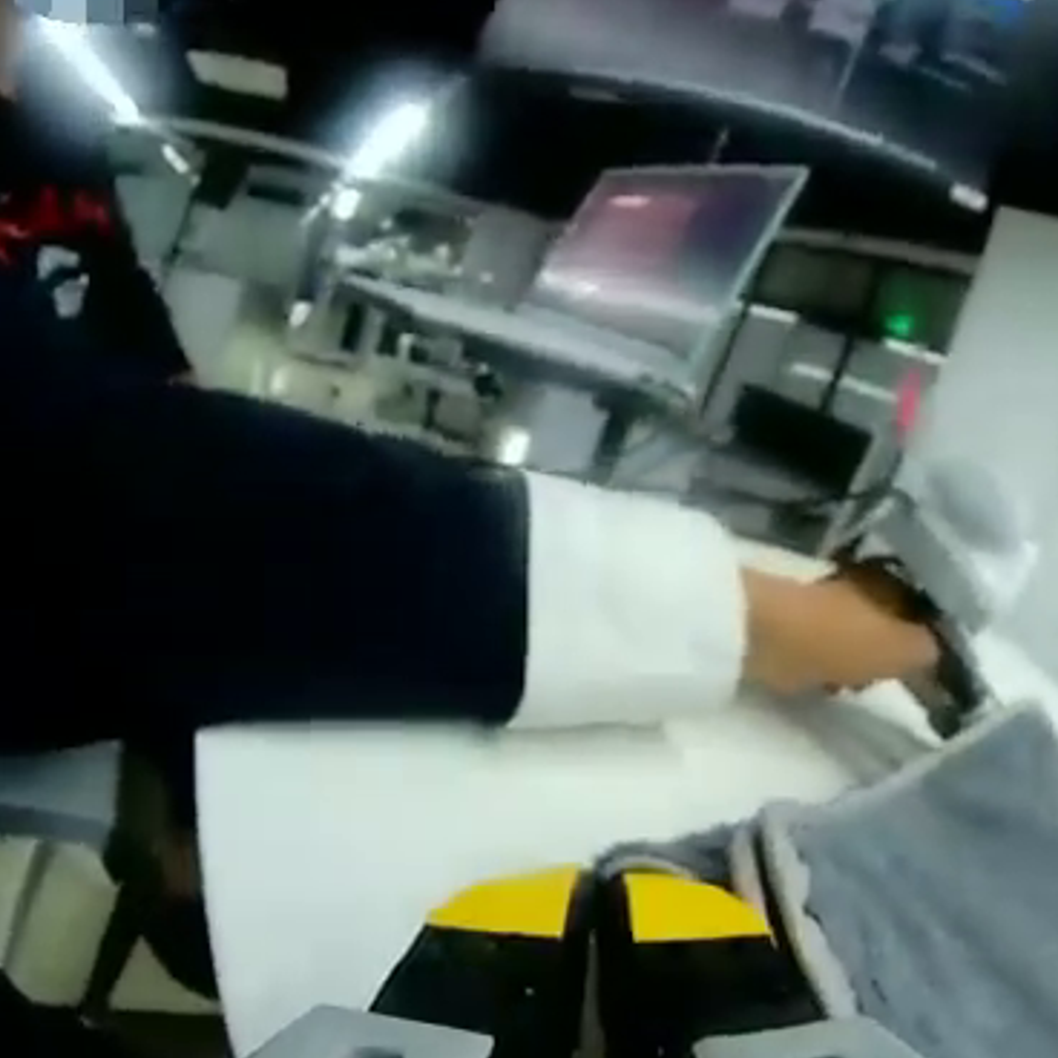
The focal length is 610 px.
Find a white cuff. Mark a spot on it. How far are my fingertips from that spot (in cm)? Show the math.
Where the fingertips would meet: pixel (628, 840), depth ≈ 12.8 cm
White cuff: pixel (633, 576), depth ≈ 18.3 cm
Forward = object depth - fingertip depth = 18.3 - 12.8 = 5.5 cm
Right of the fingertips ≈ 0.5 cm
Down from the fingertips ≈ -6.0 cm
Distance = sqrt(forward^2 + right^2 + down^2) = sqrt(5.5^2 + 0.5^2 + (-6.0)^2) = 8.2 cm
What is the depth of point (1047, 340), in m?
1.92
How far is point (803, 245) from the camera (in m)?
3.75
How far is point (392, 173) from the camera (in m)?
3.65
